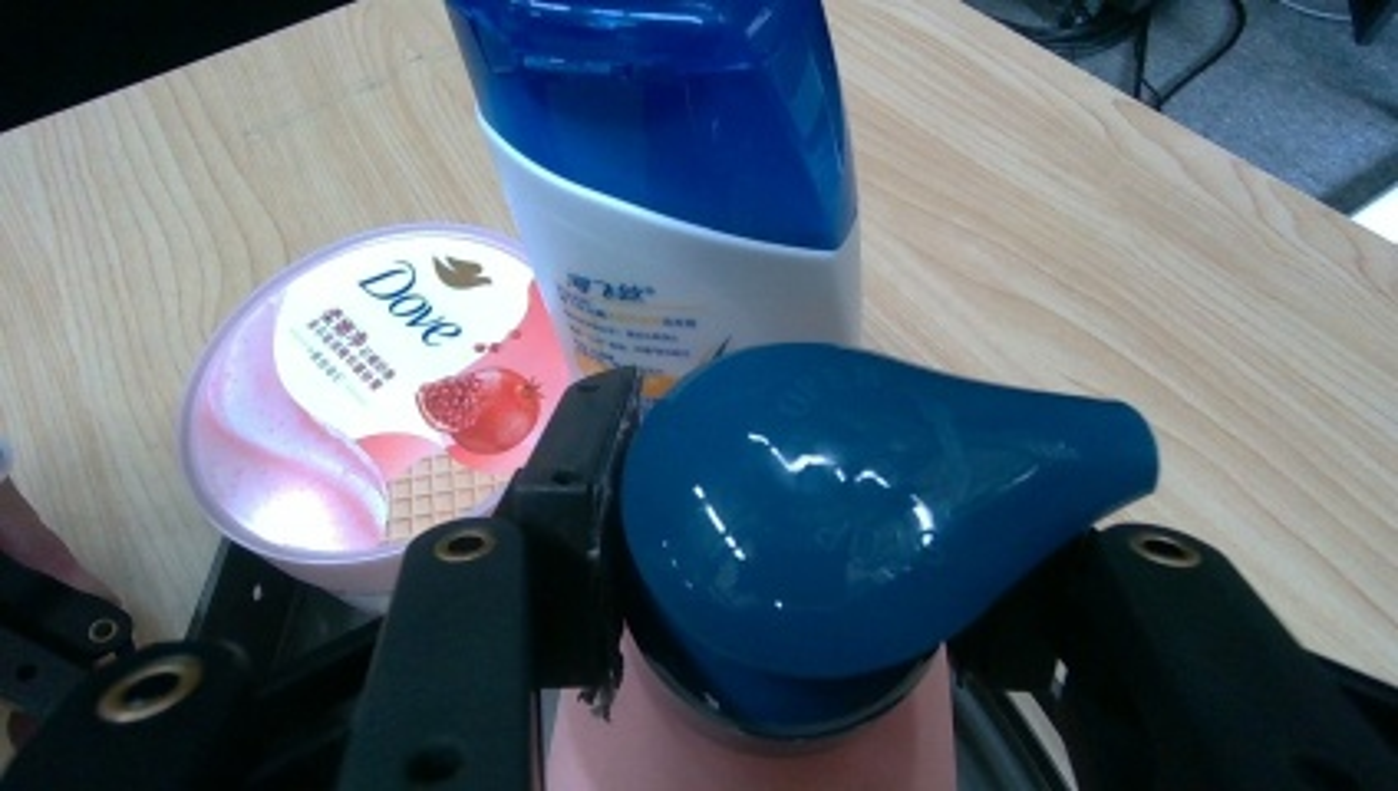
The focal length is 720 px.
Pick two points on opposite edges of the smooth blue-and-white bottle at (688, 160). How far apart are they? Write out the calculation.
Real span ≈ 4.8 cm
Edges: (513, 208), (841, 120)
Apparent span = √((841 − 513)² + (208 − 120)²) = 340 px
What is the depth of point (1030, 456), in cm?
6.8
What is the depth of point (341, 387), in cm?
16.7
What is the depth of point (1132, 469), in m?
0.068
